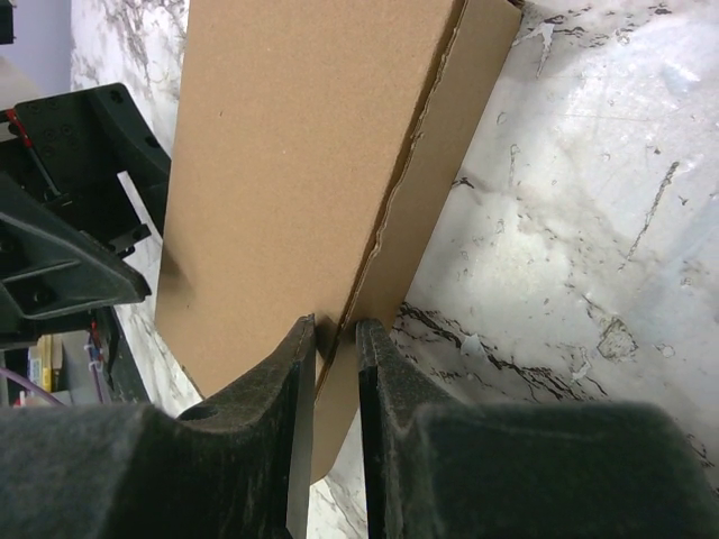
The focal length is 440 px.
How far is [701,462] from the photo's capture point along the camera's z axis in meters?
0.097

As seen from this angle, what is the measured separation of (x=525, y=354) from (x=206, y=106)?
15.5cm

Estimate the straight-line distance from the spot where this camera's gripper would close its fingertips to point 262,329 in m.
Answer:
0.042

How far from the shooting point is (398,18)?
11.4 cm

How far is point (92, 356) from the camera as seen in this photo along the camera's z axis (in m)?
0.651

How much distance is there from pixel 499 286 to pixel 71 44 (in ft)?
2.376

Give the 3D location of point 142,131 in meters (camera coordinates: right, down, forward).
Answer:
(-0.132, -0.084, 0.264)

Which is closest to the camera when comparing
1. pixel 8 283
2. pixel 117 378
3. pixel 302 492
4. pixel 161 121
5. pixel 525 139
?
pixel 302 492

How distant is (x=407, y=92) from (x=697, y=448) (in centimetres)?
10.7

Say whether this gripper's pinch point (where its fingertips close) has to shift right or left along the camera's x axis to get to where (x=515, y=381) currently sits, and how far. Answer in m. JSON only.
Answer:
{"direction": "right", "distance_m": 0.052}

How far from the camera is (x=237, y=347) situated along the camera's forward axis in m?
0.191

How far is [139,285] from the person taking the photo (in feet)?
0.666

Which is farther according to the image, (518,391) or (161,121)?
(161,121)

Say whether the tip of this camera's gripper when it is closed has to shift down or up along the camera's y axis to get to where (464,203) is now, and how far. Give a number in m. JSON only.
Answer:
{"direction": "up", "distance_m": 0.040}

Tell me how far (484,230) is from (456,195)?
0.050ft

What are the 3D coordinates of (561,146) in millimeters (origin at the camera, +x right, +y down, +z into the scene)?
(52, -33, 115)

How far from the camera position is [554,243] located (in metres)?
0.118

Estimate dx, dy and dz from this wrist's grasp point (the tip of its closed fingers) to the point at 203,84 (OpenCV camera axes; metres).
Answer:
(-0.058, -0.095, 0.032)

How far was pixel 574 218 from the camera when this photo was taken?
0.114 metres

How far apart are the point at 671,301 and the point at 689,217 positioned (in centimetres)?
1.9

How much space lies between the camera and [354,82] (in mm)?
124

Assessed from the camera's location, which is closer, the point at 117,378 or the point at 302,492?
the point at 302,492

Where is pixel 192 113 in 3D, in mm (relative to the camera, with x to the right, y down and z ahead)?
(-74, -69, 192)

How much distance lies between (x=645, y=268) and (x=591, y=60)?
52mm

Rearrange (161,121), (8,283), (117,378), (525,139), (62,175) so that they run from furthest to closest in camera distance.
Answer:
(117,378), (161,121), (62,175), (8,283), (525,139)

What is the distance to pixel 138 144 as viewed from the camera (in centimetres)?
25.7

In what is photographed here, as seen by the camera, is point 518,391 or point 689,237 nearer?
point 689,237
